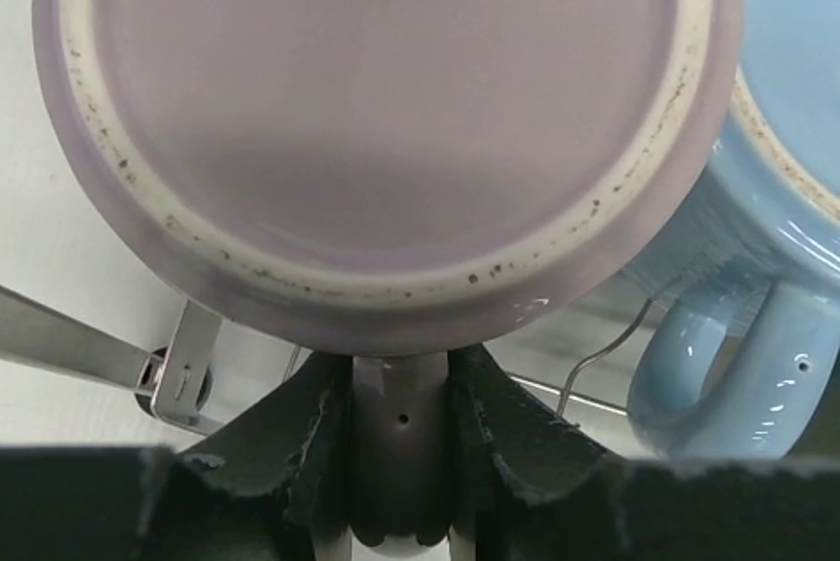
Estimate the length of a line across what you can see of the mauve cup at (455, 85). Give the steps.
True span ≈ 9.6 cm
Edge pixels: (43, 85), (729, 85)
Apparent span = 729 − 43 = 686 px
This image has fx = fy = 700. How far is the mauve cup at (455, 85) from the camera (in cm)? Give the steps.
Depth = focal length × true span / apparent span = 700 × 9.6 / 686 = 9.8 cm
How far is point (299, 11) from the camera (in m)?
0.099
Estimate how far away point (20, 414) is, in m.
0.223
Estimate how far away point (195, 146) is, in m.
0.094
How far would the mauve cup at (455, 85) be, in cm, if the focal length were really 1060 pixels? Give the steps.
Depth = focal length × true span / apparent span = 1060 × 9.6 / 686 = 14.8 cm
